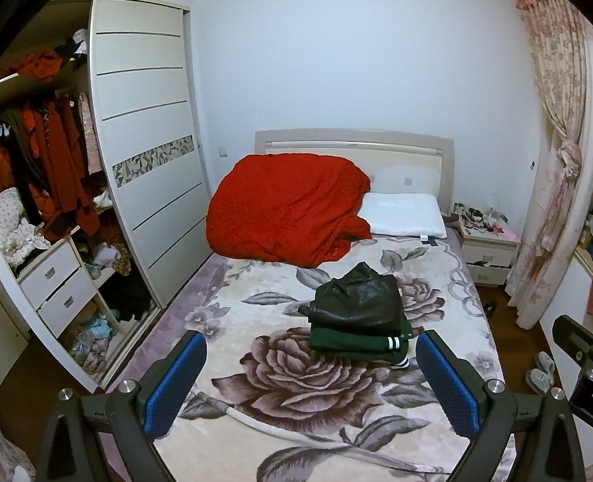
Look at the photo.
1. Point to the red duvet.
(x=282, y=206)
2. Locate the white pillow with one point.
(x=403, y=213)
3. Locate the bed and estimate the distance from the camera (centimetres).
(x=265, y=390), 69.7 centimeters
